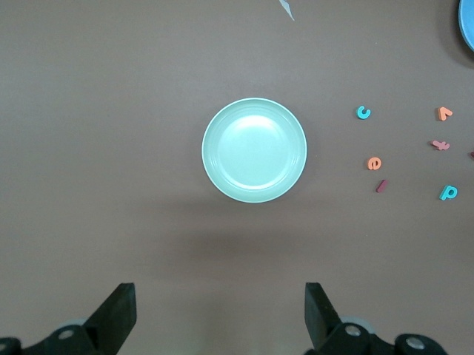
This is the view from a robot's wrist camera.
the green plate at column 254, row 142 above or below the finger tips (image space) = above
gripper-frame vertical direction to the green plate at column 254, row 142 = up
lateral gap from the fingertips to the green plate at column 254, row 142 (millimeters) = right: 39
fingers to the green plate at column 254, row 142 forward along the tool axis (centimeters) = 39.8
